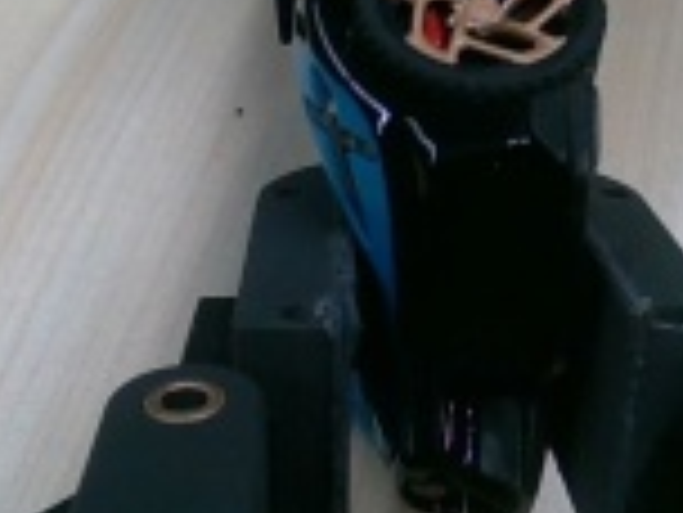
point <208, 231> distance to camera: 14.8 centimeters.
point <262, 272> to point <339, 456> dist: 1.6 centimeters.
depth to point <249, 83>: 16.4 centimeters.
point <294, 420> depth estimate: 7.5 centimeters.
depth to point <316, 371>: 7.3 centimeters.
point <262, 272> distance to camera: 8.0 centimeters.
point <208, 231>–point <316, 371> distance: 7.8 centimeters.
